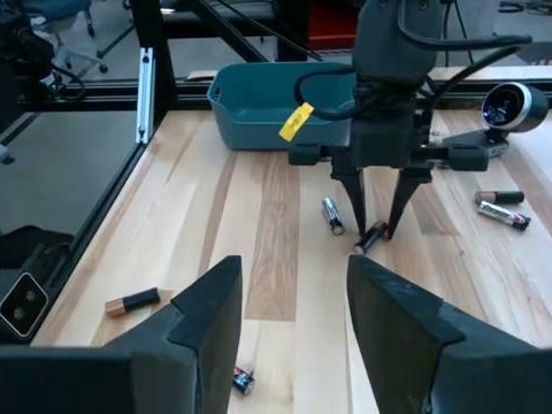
[request] Would it be a mistake to describe the small battery seen at [513, 219] as being to the left of the silvery cylindrical battery seen at [329, 207] in this photo?
(A) yes
(B) no
[reply] (A)
[request] If I put my fingers on the left side of the silvery cylindrical battery seen at [329, 207], from the camera's view, are they between the silvery cylindrical battery seen at [329, 207] and the small battery seen at [513, 219]?
(A) no
(B) yes
[reply] (A)
